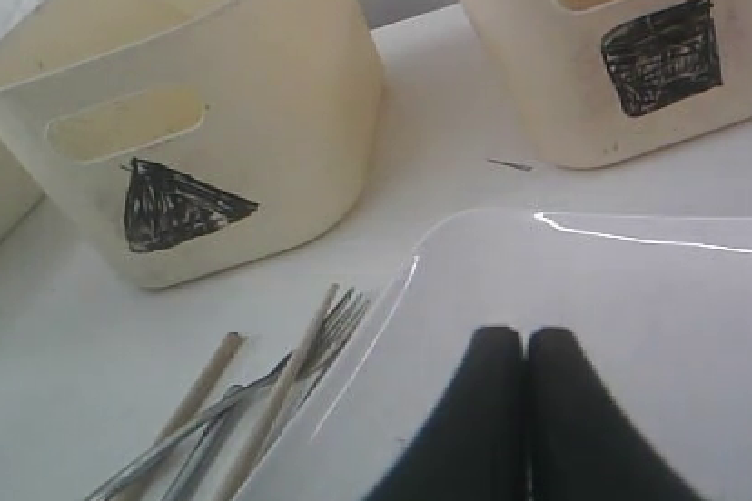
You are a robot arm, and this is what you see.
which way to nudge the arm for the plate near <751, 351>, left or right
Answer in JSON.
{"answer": "right"}
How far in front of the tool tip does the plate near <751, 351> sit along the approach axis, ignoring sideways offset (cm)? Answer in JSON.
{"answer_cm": 18.2}
